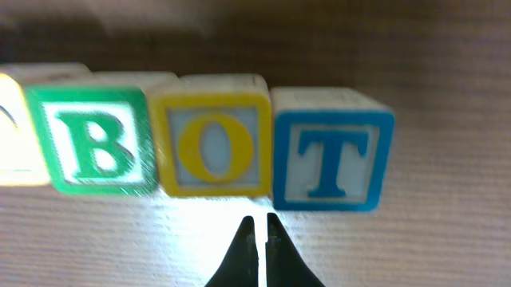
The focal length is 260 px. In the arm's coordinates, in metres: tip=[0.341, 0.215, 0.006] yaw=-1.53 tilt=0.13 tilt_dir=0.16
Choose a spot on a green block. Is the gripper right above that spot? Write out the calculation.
Green block: pixel (91, 119)
Spot straight below the gripper: (253, 214)
Offset right in the image ~ -0.040 m
Offset up in the image ~ 0.048 m
Image right, in the arm's axes = (cos(yaw), sin(yaw)) = (cos(-1.53), sin(-1.53)) = (0.041, -0.999)
Image up, in the arm's axes = (-sin(yaw), cos(yaw)) = (0.999, 0.041)
Move = offset right * image right + offset up * image up = -0.040 * (0.041, -0.999) + 0.048 * (0.999, 0.041) = (0.046, 0.042) m
New position = tip + move = (0.341, 0.215) + (0.046, 0.042) = (0.387, 0.257) m
Length of the move = sqrt(0.046**2 + 0.042**2) = 0.062 m
Lined up (within 0.02 m)? 0.062 >= 0.02, so no
